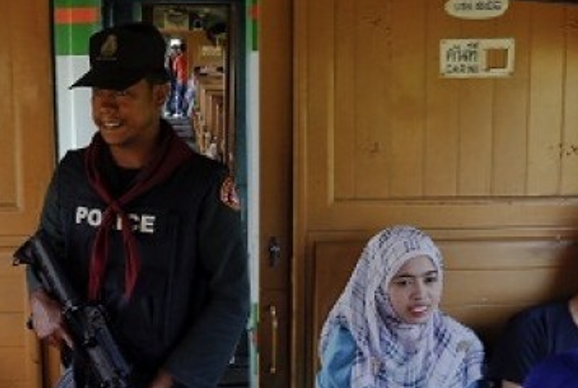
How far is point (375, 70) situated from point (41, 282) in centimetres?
135

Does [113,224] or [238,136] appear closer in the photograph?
[113,224]

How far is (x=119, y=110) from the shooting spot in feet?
8.91

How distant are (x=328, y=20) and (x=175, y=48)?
6.36 metres

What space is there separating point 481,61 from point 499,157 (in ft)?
1.14

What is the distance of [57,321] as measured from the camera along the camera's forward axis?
268 centimetres

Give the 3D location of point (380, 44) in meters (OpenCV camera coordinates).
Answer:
(0.31, -0.52, 3.11)

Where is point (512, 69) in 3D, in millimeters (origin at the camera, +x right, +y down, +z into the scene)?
(779, -440, 3184)

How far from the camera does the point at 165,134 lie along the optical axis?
2.88 meters

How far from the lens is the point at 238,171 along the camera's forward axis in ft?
16.5

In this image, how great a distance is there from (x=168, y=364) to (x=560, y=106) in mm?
1653

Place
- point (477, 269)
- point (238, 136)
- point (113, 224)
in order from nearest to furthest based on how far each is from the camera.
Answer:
point (113, 224) → point (477, 269) → point (238, 136)

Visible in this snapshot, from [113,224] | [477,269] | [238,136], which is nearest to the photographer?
[113,224]

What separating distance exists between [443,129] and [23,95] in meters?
1.48

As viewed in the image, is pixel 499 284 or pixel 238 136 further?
pixel 238 136

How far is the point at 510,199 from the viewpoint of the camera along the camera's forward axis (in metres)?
3.24

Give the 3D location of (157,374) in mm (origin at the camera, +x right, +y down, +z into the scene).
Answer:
(-420, 571, 2774)

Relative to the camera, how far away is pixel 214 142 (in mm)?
6922

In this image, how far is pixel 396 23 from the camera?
3106 mm

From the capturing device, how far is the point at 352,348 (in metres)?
2.89

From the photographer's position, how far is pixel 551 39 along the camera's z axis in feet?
10.5

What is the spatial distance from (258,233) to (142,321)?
0.63 meters
